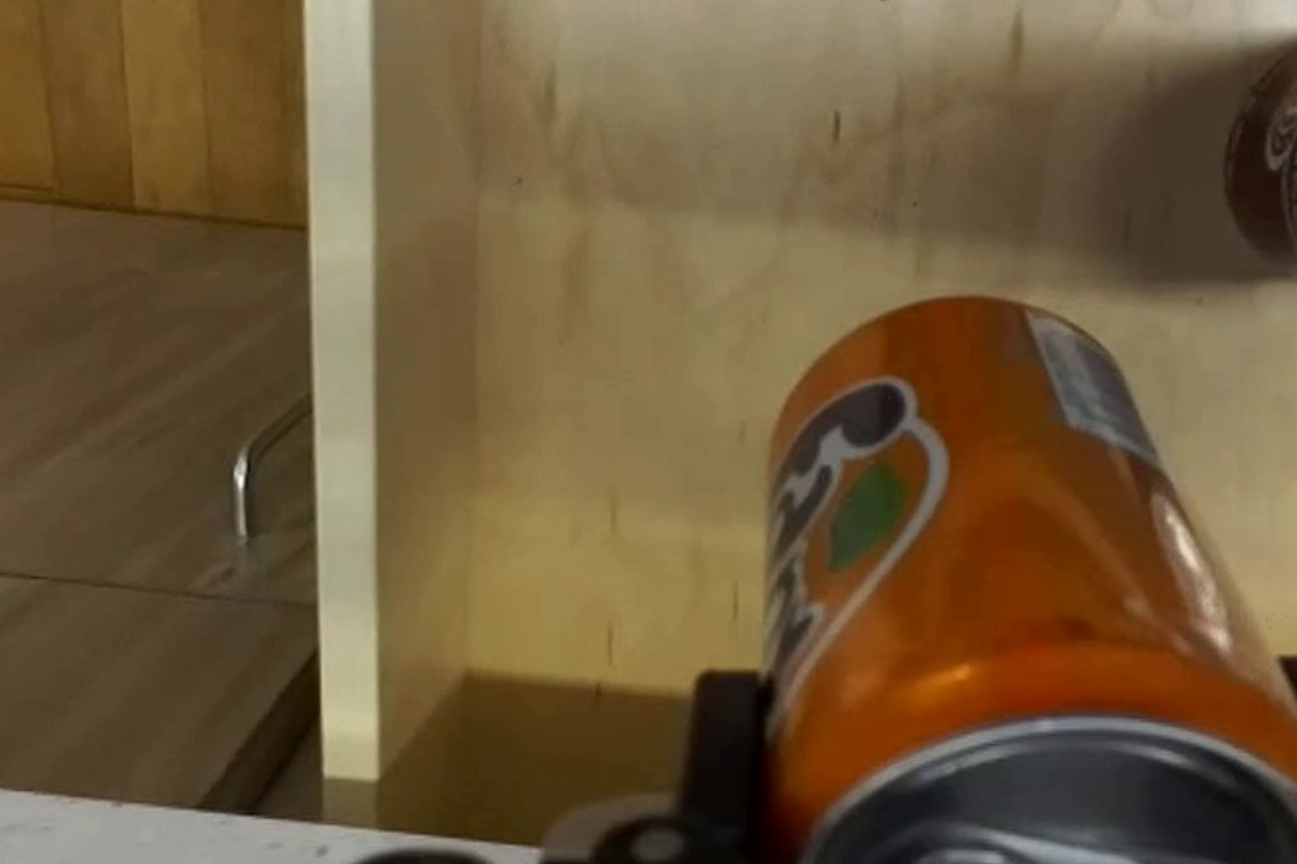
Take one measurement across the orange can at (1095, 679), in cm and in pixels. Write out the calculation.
Physical span ~ 5.0 cm
Endpoints: (770, 679), (1284, 679)
Span in the image = 1284 - 770 = 514 px
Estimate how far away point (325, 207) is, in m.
0.29
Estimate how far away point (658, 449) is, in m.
0.39
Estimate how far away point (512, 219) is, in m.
0.37
